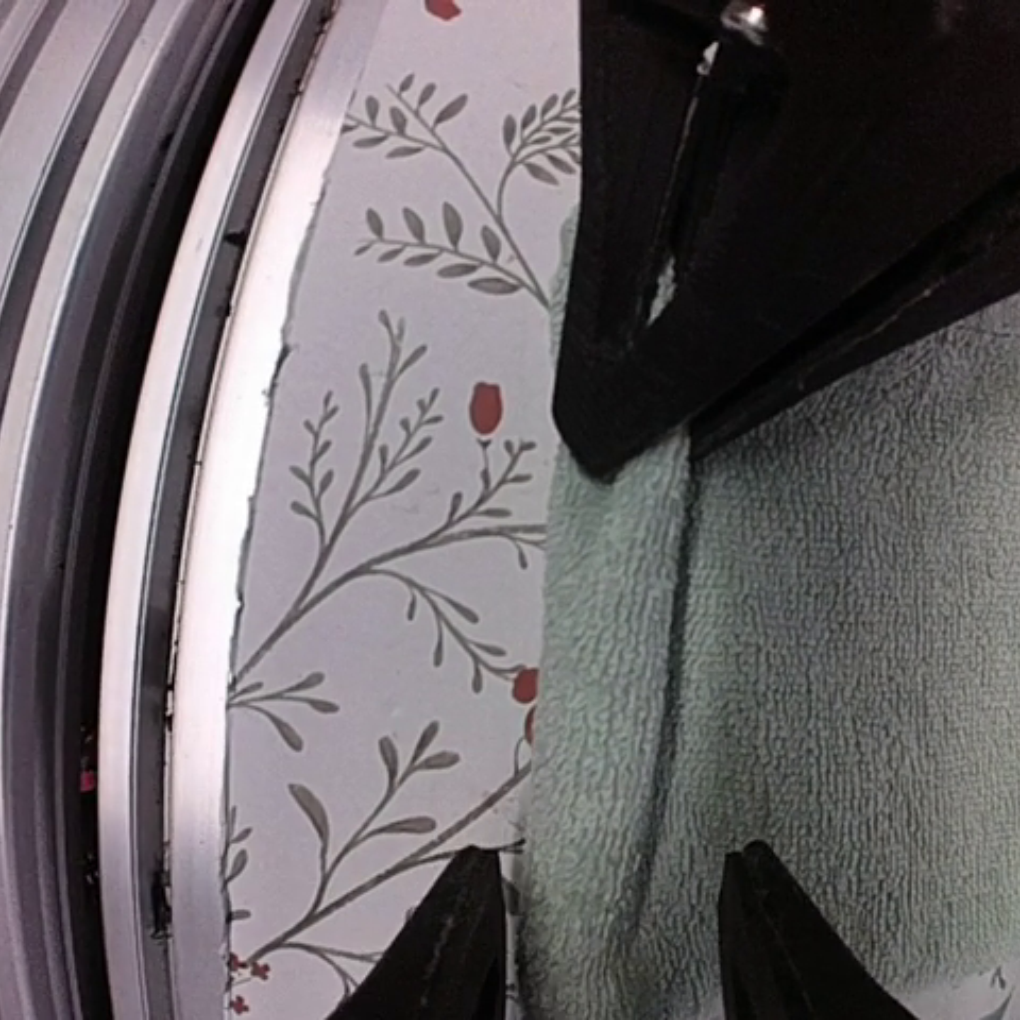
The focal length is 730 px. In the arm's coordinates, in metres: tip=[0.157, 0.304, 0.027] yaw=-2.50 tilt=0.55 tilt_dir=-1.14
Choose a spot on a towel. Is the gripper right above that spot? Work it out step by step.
Towel: pixel (936, 638)
Where the gripper would land: (612, 875)
Error right in the picture ≈ 0.058 m
Error up in the picture ≈ 0.031 m
Picture right, in the arm's axes = (cos(yaw), sin(yaw)) = (cos(-2.50), sin(-2.50)) = (-0.801, -0.598)
Picture up, in the arm's axes = (-sin(yaw), cos(yaw)) = (0.598, -0.801)
Move = error right × picture right + error up × picture up = 0.058 × (-0.801, -0.598) + 0.031 × (0.598, -0.801) = (-0.028, -0.060) m
Goal = tip + move = (0.157, 0.304) + (-0.028, -0.060) = (0.129, 0.244) m
Length of the move = √((-0.028)² + (-0.060)²) = 0.066 m
Lined up (within 0.02 m)? 0.066 ≥ 0.02, so no
